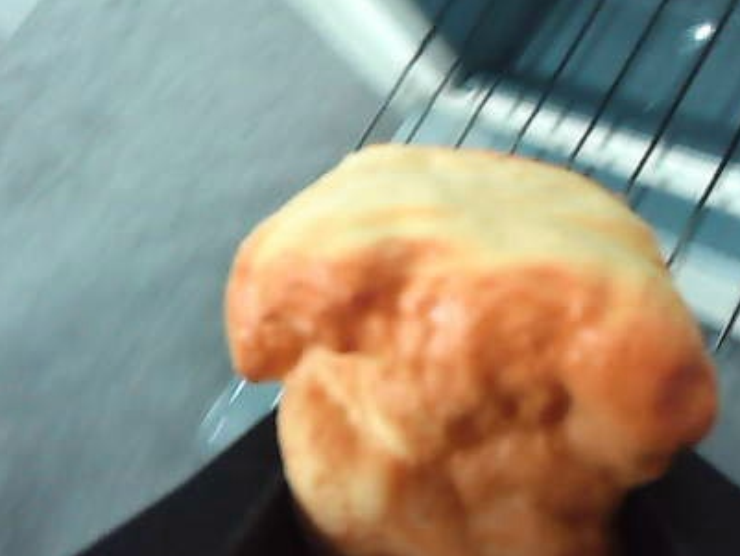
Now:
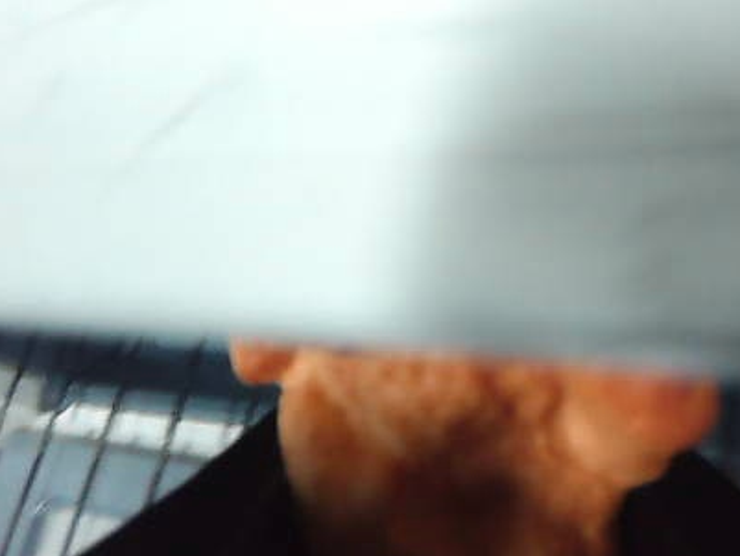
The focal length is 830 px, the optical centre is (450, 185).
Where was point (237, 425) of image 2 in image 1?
[613, 134]
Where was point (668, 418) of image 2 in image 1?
moved
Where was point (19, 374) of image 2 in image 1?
[444, 50]
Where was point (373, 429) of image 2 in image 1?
moved
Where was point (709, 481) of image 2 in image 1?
on the gripper
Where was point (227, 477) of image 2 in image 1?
on the gripper
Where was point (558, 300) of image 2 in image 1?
out of view
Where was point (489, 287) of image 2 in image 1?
out of view
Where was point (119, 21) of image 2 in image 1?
out of view
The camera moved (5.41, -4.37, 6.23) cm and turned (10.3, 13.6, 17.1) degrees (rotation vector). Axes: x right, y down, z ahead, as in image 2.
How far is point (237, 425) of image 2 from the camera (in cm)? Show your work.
In image 1: (613, 134)
Lens distortion: small
Corrected for the turn = (613, 134) rotated by (-10.3, -13.6, -17.1) degrees = (417, 266)
Disparity in x = 417 - 237 = 180 px
Pixels from centre = 417 - 450 = -33 px
Depth = (focal length · move right - pixels from centre · move ahead) / disparity = (830 · 5.41 - (-33) · 6.23) / 180 = (4490.3 - (-205.59)) / 180 = 4695.89 / 180 = 26.1 cm
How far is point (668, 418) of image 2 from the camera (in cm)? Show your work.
In image 1: it moved, so can't triangulate
Estimated depth ≈ 7.3 cm
